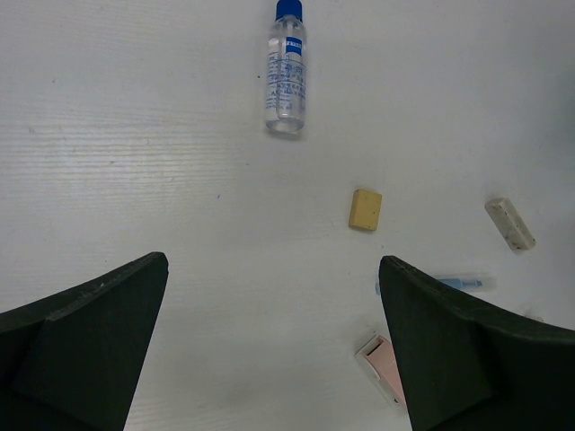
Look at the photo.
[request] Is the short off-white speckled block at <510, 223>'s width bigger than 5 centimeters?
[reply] No
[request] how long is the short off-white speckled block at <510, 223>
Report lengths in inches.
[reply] It's about 2.2 inches long.
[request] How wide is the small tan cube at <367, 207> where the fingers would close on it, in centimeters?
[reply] It measures about 2.5 centimeters.
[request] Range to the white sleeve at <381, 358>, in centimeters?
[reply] 27.0 centimeters.
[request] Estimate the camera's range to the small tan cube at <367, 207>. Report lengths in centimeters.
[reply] The small tan cube at <367, 207> sits about 30.0 centimeters away.
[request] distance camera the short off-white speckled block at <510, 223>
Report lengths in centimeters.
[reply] That's 32.5 centimeters.
